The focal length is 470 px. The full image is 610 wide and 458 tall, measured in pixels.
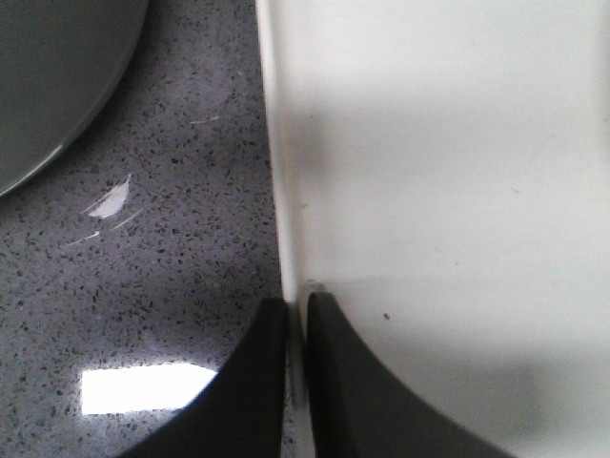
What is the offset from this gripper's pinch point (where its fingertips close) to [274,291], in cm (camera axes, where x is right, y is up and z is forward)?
(-0.9, -0.8, 9.7)

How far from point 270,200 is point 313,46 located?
0.306ft

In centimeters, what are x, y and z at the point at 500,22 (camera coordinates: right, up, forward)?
(6.2, 5.6, 14.3)

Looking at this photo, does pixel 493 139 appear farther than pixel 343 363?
Yes

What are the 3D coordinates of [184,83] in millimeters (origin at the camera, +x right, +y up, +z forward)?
(-53, 61, 228)

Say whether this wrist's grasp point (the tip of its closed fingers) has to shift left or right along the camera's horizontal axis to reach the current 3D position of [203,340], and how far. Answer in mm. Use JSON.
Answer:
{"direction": "left", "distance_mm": 41}

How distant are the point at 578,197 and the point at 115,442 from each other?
20.2 cm

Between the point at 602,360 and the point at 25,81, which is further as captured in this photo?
the point at 25,81

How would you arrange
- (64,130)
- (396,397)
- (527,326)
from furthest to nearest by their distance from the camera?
1. (64,130)
2. (527,326)
3. (396,397)

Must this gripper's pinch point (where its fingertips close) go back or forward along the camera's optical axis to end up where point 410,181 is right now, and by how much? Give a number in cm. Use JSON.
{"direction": "forward", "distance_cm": 1.9}

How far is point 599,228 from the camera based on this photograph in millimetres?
139

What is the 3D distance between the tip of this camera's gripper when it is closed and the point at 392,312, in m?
0.032

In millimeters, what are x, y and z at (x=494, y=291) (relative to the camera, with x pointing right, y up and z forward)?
(57, -23, 135)

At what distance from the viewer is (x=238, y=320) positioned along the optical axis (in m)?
0.213

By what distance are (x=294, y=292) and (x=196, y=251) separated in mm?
88

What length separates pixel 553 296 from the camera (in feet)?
0.445

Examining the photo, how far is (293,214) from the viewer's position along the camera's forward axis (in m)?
0.146

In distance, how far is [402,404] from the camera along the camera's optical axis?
73 millimetres

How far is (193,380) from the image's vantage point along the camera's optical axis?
0.687ft

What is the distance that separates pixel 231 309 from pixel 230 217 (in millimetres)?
42

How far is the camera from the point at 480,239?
0.449 ft

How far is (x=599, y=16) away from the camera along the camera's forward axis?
15.3cm

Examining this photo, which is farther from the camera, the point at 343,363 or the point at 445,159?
the point at 445,159

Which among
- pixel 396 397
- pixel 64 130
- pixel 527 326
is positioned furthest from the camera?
pixel 64 130

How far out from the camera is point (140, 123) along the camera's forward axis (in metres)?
0.225
